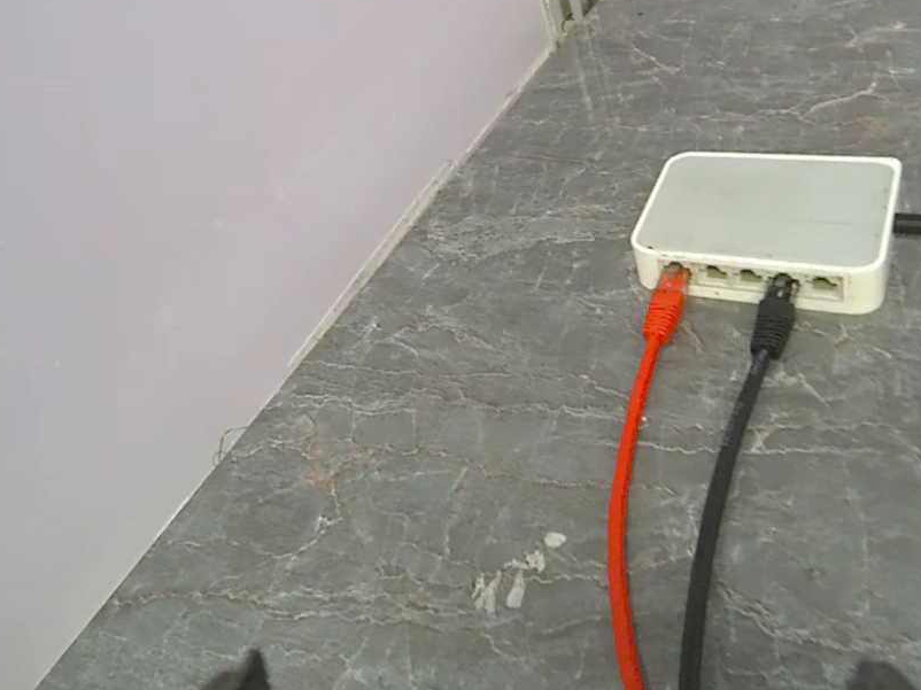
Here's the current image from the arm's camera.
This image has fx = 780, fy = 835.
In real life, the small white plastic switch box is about 10 cm long.
